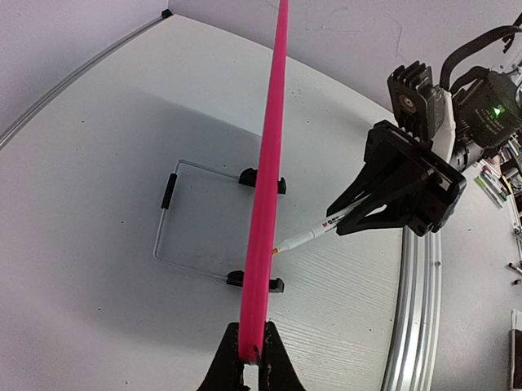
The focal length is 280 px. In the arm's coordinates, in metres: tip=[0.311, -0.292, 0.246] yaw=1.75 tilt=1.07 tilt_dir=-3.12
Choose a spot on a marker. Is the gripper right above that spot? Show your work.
Marker: at (325, 226)
Where the gripper would land: (200, 347)
Gap right in the image ≈ 0.071 m
Gap up in the image ≈ 0.083 m
Image right, in the arm's axes = (cos(yaw), sin(yaw)) = (cos(1.75), sin(1.75)) = (-0.178, 0.984)
Image up, in the arm's axes = (-sin(yaw), cos(yaw)) = (-0.984, -0.178)
Move = gap right × image right + gap up × image up = 0.071 × (-0.178, 0.984) + 0.083 × (-0.984, -0.178) = (-0.094, 0.055) m
Target = tip + move = (0.311, -0.292) + (-0.094, 0.055) = (0.217, -0.237) m
Distance to move = √((-0.094)² + 0.055²) = 0.109 m
Lined up (within 0.02 m)? 0.109 ≥ 0.02, so no
